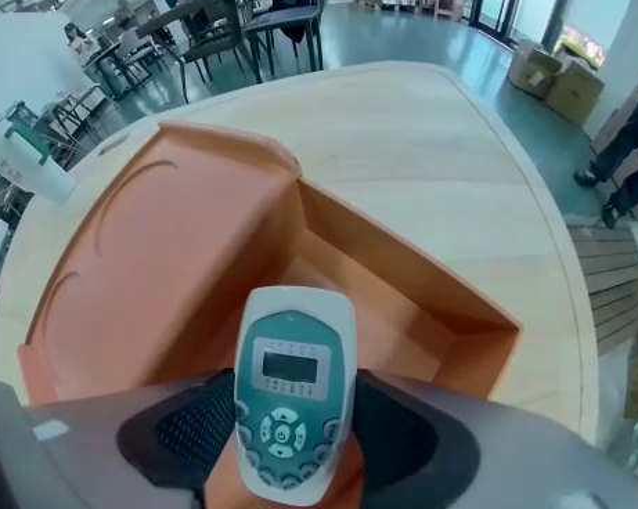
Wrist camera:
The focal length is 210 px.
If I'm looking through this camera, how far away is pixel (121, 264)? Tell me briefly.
Looks like 9.7 centimetres.
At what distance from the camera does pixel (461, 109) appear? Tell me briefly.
Close to 23.4 centimetres.
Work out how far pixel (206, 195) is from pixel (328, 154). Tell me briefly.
Just about 14.1 centimetres.
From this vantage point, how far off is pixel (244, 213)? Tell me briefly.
Around 10.4 centimetres.
